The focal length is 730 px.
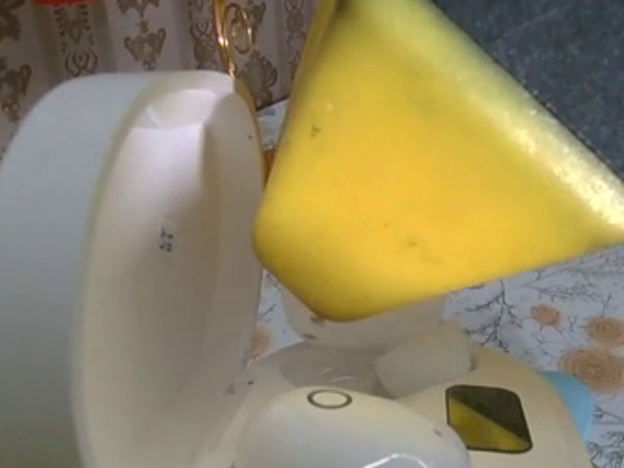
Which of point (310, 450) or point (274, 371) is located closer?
point (310, 450)

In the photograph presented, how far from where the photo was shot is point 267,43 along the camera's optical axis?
806 millimetres

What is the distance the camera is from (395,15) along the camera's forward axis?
5.6cm

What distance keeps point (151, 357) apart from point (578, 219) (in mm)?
43

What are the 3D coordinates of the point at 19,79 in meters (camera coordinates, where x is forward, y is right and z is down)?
(0.592, -0.228, -0.121)

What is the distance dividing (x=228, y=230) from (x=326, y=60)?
3.8 centimetres

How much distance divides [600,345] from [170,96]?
40.2 centimetres

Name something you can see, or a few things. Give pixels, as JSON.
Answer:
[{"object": "lid", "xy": [105, 289]}]

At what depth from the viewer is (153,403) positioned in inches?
2.81

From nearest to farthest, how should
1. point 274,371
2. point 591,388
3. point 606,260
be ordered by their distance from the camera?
point 274,371
point 591,388
point 606,260

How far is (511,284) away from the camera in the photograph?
0.478 m

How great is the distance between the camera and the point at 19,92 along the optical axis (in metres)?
0.595

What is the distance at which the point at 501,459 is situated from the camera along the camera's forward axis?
65 mm

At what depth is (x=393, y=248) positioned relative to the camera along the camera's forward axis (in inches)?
2.69

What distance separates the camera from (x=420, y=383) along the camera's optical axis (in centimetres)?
8.2

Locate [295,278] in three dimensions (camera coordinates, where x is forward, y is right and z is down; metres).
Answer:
(0.076, -0.002, 0.005)

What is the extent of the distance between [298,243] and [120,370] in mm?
20
